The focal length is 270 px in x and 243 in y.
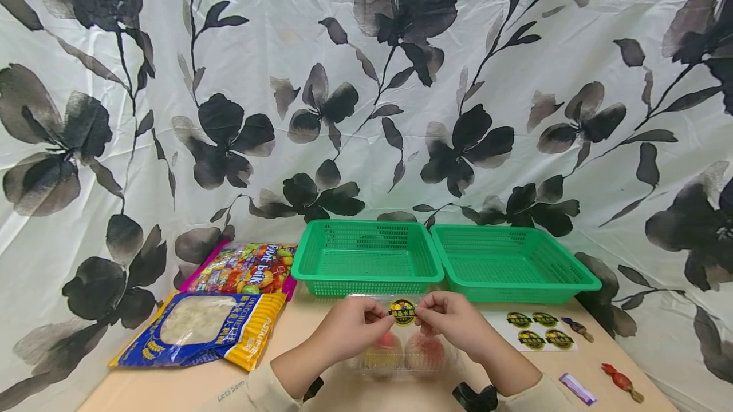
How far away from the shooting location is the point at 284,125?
2.071ft

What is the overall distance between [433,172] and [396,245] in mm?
278

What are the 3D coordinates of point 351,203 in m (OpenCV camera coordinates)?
(-0.046, -0.010, 0.762)

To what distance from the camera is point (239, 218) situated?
2.510 ft

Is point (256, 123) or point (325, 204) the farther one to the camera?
point (325, 204)

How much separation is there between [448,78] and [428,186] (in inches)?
11.47

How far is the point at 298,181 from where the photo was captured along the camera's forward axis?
0.688m

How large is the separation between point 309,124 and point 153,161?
0.986 ft

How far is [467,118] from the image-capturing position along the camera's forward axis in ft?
2.057

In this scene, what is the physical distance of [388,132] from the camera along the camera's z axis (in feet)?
2.139

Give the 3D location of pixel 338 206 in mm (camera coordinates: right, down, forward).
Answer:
(-84, 2, 769)

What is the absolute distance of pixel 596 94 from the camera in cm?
59.2

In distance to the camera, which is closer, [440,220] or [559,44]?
[559,44]

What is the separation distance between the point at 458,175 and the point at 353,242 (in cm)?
37.6

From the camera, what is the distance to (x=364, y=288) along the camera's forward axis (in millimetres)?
619

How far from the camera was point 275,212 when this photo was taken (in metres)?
0.746

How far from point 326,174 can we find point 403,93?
28.0 centimetres

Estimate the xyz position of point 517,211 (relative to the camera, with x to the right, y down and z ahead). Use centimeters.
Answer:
(44.3, 1.9, 79.0)

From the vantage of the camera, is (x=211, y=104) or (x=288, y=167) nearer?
(x=211, y=104)

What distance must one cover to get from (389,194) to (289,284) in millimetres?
368

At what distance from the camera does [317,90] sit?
0.548 metres
